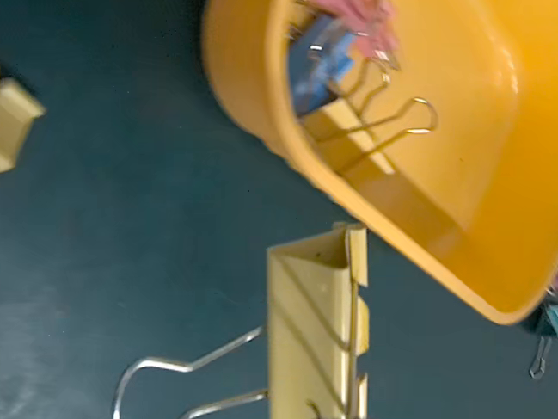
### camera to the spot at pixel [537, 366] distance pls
47.8 centimetres

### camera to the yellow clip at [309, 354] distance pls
10.6 centimetres

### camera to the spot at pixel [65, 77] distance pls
20.3 centimetres

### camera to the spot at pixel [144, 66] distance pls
21.7 centimetres

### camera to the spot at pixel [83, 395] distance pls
24.0 centimetres

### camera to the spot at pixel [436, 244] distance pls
34.1 centimetres

